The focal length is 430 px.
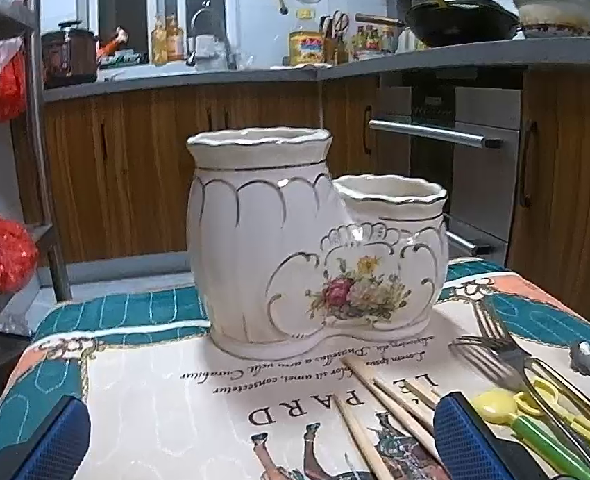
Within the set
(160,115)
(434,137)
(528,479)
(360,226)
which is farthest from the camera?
(160,115)

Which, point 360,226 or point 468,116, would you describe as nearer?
point 360,226

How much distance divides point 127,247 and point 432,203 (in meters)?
1.509

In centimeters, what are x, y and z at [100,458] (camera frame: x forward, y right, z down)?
(16.4, -8.9, 10.0)

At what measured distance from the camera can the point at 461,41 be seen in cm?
108.4

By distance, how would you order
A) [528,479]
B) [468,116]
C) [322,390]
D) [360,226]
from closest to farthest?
1. [528,479]
2. [322,390]
3. [360,226]
4. [468,116]

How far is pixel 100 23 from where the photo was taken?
183.7 centimetres

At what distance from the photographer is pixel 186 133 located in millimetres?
1505

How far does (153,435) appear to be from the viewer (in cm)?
18.5

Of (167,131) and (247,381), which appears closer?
(247,381)

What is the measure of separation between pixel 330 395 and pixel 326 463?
0.051 meters

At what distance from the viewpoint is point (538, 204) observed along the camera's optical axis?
0.645 m

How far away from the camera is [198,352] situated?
0.256 meters

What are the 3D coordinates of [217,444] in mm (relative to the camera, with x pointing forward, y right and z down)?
(182, -35, 96)

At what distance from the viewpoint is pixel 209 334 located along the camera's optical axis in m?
0.282

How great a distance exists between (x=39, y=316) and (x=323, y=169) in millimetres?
1450

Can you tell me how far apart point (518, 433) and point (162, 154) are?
4.955ft

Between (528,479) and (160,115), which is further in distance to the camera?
(160,115)

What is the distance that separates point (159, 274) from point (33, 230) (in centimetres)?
95.2

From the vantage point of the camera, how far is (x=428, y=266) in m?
0.256

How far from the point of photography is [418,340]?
0.908 ft

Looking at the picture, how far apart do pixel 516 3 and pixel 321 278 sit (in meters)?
0.972

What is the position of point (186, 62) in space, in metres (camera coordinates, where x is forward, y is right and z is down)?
(1.701, -0.452, -0.778)
